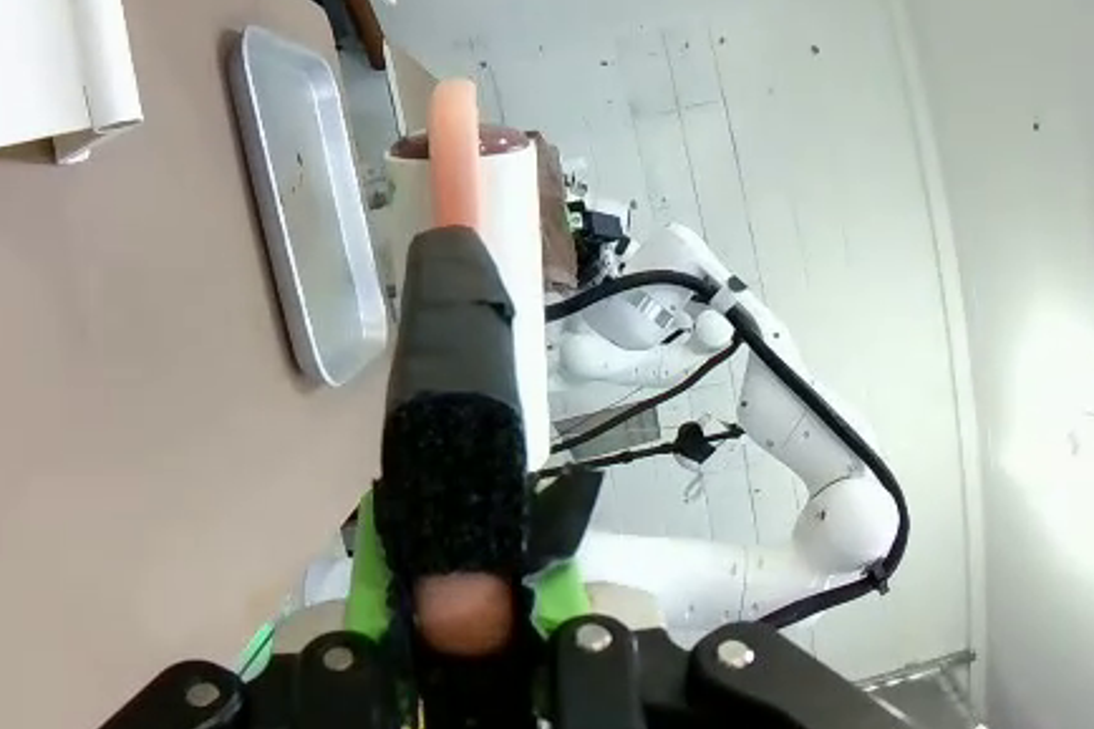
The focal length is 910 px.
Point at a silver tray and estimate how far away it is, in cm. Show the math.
Location: (283, 89)
Edges: (271, 33), (351, 377)
Size in the image = sqrt((351 - 271)^2 + (377 - 33)^2) = 353 px
Physical size: about 37.7 cm
Depth = focal length * physical size / size in the image = 910 * 37.7 / 353 = 97.2 cm
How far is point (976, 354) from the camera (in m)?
3.841
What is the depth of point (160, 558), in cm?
53.8
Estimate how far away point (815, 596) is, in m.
1.023
